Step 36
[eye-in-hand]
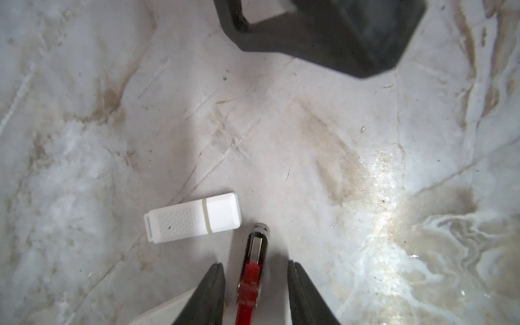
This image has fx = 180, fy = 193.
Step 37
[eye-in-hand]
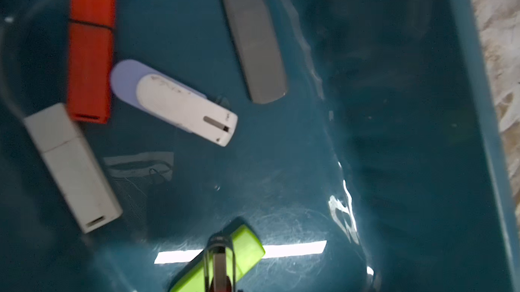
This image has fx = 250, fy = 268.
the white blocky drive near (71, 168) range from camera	4.5 inches
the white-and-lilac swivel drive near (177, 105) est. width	0.7 inches
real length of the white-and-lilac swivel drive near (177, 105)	2.4 inches
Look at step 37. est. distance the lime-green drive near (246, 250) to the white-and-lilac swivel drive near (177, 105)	3.0 inches
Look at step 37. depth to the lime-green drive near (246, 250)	5.3 inches
